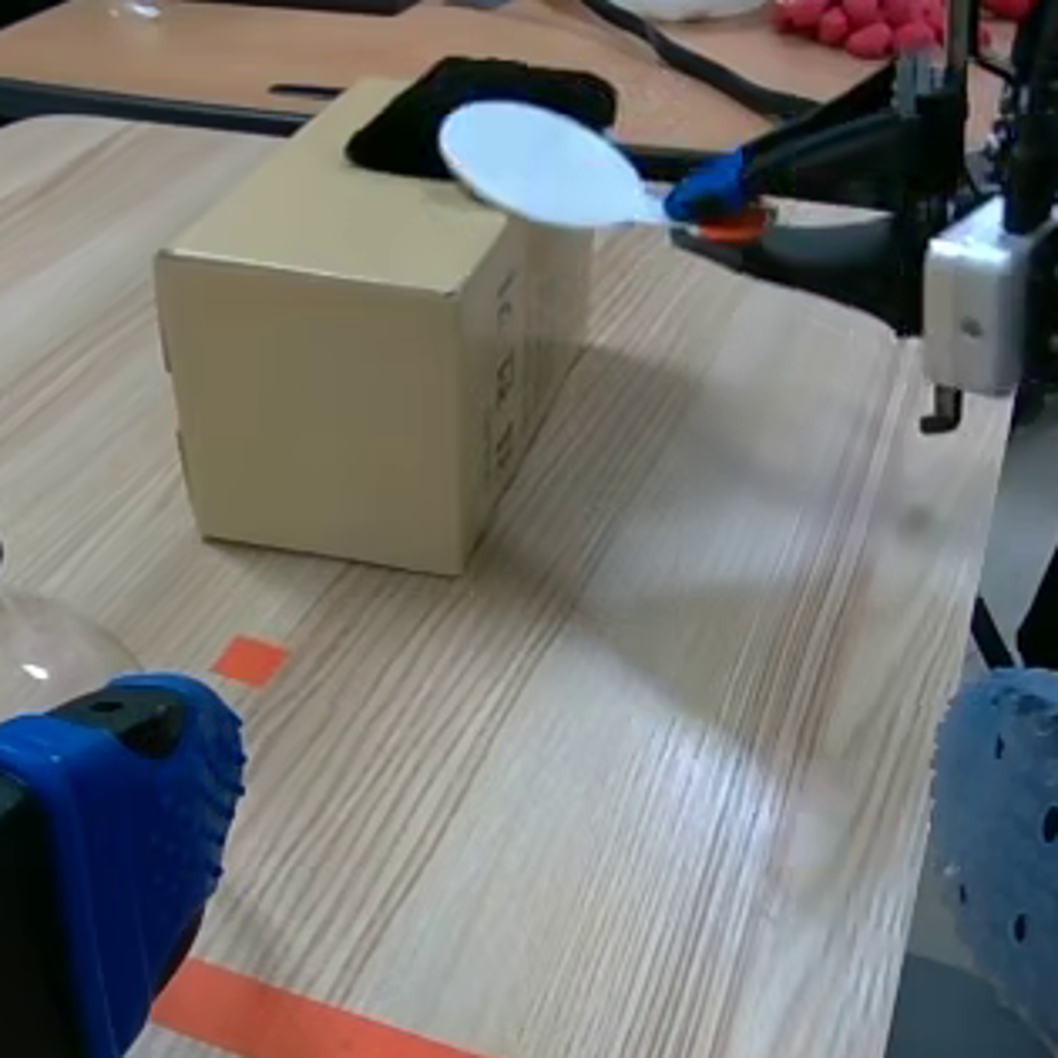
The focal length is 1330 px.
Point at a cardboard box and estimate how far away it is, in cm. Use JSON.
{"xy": [374, 334], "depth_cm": 39.2}
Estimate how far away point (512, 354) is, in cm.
44.6
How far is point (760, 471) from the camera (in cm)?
48.5
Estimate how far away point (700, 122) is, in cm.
74.9
